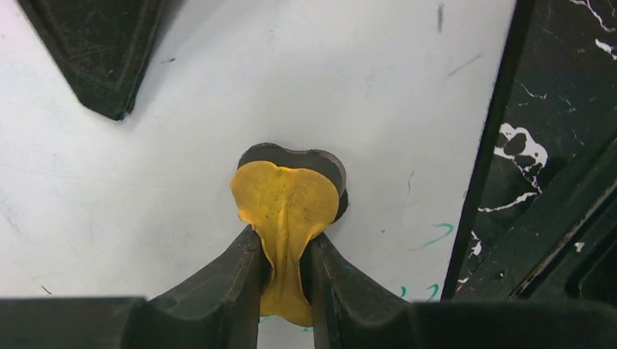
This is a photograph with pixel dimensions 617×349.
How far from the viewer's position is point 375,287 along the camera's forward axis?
0.286 feet

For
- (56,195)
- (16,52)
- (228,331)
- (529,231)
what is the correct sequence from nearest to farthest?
1. (228,331)
2. (16,52)
3. (56,195)
4. (529,231)

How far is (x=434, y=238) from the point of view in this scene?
164mm

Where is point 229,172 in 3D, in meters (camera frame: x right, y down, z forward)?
(-0.029, -0.001, 0.134)

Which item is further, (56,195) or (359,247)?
(359,247)

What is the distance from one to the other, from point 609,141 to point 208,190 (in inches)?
10.14

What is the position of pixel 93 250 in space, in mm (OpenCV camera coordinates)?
(-90, 32, 149)

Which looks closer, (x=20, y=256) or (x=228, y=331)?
(x=228, y=331)

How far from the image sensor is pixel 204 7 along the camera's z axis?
105 mm

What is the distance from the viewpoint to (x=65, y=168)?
0.417 feet

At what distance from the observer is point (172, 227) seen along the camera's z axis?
146mm

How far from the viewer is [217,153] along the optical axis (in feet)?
0.42

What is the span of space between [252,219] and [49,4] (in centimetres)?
8.1

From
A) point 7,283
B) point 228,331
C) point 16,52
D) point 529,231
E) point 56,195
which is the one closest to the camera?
point 228,331

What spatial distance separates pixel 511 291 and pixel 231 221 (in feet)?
0.61

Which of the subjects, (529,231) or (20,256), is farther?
(529,231)

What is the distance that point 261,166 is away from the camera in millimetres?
117

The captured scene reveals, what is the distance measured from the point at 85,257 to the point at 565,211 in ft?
0.89

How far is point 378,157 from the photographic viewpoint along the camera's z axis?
13.8 centimetres

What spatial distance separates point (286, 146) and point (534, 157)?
185 mm

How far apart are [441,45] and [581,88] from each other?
18.7cm

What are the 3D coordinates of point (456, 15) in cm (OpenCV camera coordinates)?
(4.4, -4.7, 11.3)

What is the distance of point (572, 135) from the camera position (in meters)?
0.24
